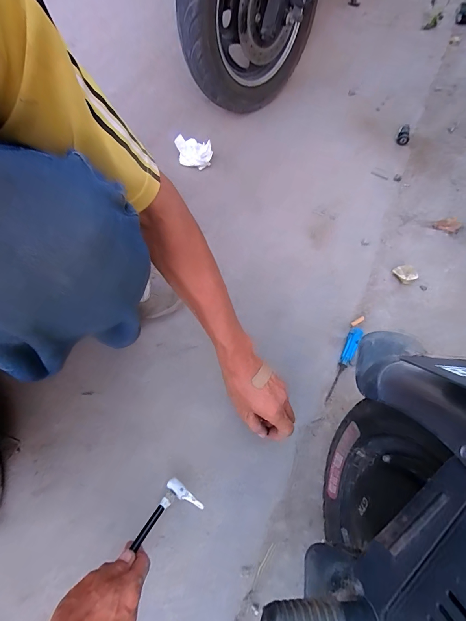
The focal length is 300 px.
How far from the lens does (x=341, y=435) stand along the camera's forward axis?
0.435 meters

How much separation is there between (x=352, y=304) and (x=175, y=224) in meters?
0.402

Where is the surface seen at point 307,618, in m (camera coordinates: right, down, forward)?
(0.057, 0.234, 0.228)

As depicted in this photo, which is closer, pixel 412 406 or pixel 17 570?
pixel 412 406

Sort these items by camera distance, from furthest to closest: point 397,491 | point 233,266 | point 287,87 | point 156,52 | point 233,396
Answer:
point 156,52
point 287,87
point 233,266
point 233,396
point 397,491

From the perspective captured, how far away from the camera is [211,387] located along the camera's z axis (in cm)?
55.0

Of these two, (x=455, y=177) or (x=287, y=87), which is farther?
(x=287, y=87)

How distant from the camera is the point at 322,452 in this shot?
514 mm

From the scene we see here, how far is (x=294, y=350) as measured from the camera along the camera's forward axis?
572mm

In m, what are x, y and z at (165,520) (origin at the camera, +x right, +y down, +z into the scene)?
(-0.103, 0.322, 0.464)

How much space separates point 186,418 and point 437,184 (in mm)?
790

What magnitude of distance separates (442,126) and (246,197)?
58.1 cm

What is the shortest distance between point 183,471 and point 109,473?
0.125 meters

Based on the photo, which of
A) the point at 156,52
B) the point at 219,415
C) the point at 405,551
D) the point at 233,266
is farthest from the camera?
the point at 156,52

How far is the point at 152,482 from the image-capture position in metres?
0.502

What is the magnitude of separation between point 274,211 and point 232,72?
1.109 ft

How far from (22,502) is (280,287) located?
569 mm

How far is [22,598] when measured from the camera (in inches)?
17.13

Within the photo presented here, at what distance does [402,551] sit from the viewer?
23.5cm

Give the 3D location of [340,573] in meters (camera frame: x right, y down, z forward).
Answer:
(0.097, 0.239, 0.274)

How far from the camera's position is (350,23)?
93.1 centimetres

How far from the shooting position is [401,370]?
30.6cm

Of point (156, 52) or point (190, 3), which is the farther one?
point (156, 52)
